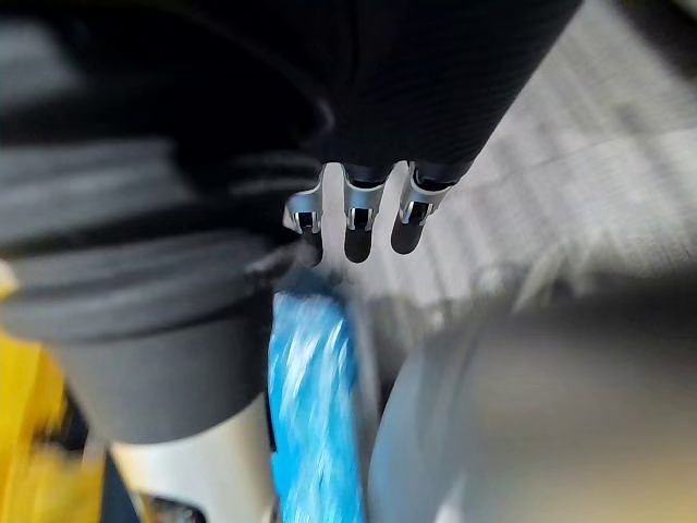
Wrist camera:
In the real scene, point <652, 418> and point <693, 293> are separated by 53 millimeters, point to point.
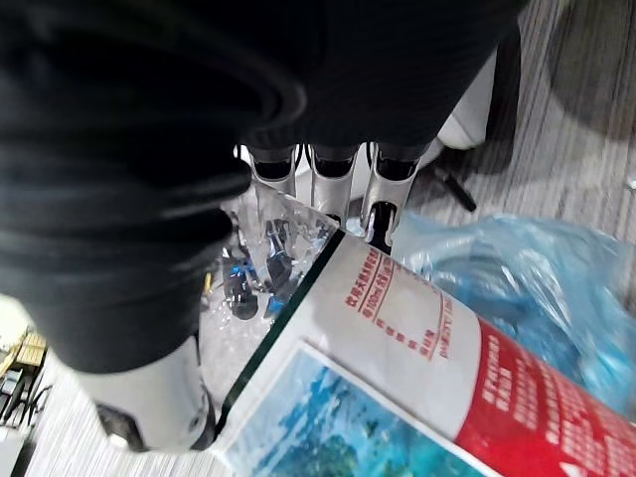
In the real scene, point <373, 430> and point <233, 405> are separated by 39 millimeters, point to point.
